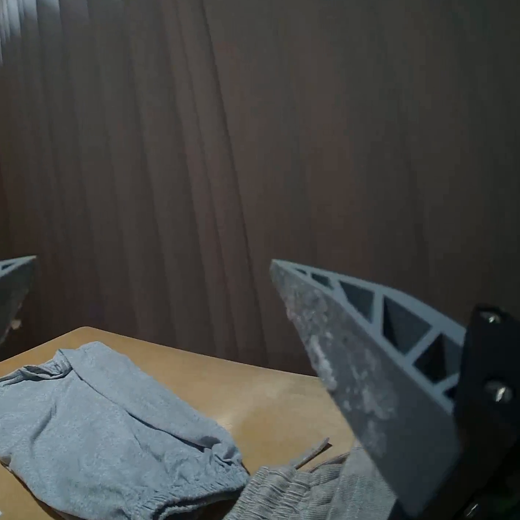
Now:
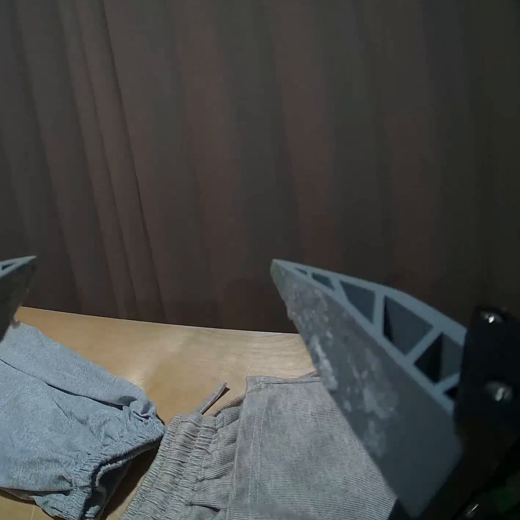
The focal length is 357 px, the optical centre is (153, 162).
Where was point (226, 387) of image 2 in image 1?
[329, 442]
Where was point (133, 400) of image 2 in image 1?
[216, 442]
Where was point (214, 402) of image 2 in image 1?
[312, 458]
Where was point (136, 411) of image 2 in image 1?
[218, 455]
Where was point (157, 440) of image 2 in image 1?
[238, 490]
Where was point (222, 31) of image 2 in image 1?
[335, 56]
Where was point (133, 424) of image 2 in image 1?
[212, 468]
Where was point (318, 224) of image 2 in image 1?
[450, 271]
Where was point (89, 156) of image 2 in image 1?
[194, 191]
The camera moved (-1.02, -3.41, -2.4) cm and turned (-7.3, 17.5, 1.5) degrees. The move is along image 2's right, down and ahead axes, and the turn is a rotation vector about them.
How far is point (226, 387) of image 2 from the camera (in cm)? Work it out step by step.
Same point in image 1: (329, 442)
Lens distortion: too large to triangulate
Estimated depth ≈ 36.9 cm
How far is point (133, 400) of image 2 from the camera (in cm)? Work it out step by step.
Same point in image 1: (216, 442)
Lens distortion: too large to triangulate
Estimated depth ≈ 34.0 cm
